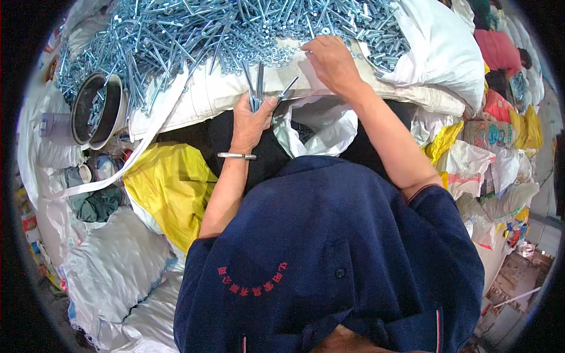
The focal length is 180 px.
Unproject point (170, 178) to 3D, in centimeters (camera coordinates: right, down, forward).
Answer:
(-33.7, 1.2, 42.3)

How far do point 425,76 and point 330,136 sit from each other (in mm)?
356

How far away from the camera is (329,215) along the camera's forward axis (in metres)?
0.237

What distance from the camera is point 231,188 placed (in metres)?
0.330

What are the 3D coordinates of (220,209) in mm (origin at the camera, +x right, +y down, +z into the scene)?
(-135, 68, 323)

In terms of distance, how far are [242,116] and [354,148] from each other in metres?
0.326

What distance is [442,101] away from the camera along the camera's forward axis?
1.301 feet

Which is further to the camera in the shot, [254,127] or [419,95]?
[419,95]

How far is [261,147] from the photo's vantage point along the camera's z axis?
45.4 centimetres

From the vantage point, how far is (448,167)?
59.3 centimetres

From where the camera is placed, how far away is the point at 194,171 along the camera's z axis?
1.545ft

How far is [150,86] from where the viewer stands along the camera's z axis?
299 mm

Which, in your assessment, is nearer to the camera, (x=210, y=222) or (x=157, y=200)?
(x=210, y=222)

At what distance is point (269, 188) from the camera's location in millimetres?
306

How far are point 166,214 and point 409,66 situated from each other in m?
0.740

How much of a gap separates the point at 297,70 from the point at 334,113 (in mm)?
264

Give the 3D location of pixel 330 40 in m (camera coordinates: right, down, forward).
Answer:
(0.068, -0.232, 0.245)

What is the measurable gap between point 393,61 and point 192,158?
2.037 ft

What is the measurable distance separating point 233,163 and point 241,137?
0.053 m

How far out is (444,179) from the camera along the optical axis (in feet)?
1.650

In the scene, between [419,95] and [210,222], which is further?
[419,95]
